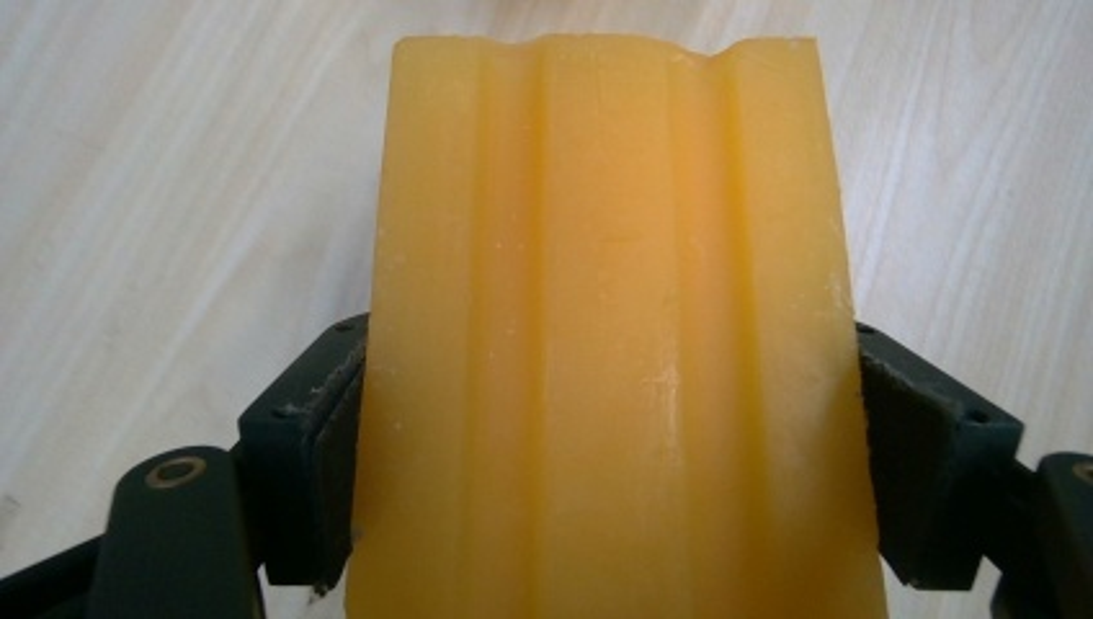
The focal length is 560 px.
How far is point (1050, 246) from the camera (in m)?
0.165
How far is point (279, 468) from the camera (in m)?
0.065
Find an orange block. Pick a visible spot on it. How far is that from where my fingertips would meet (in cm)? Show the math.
Where the fingertips would meet: at (597, 341), depth ≈ 11.2 cm
Orange block: at (607, 336), depth ≈ 7.6 cm
Forward = object depth - fingertip depth = 7.6 - 11.2 = -3.6 cm
Right of the fingertips ≈ -0.2 cm
Down from the fingertips ≈ -0.3 cm
Distance = sqrt(forward^2 + right^2 + down^2) = sqrt((-3.6)^2 + (-0.2)^2 + (-0.3)^2) = 3.6 cm
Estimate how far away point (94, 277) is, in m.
0.171
